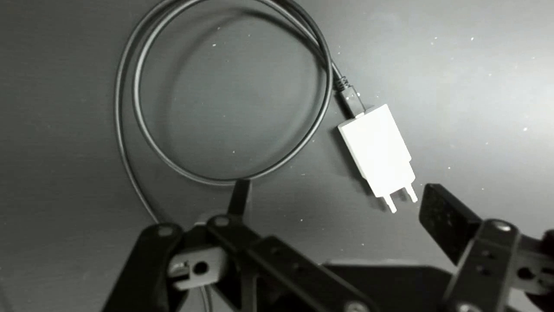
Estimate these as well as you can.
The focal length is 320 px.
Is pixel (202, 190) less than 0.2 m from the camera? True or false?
false

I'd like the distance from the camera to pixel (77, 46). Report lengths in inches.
The camera is 9.8 in from pixel (77, 46).

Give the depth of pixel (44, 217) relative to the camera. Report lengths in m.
Somewhere near 0.267 m.

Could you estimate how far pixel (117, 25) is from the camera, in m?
Close to 0.247 m.

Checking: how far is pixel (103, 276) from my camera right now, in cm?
About 27.6 cm.

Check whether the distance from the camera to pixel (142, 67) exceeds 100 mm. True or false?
true

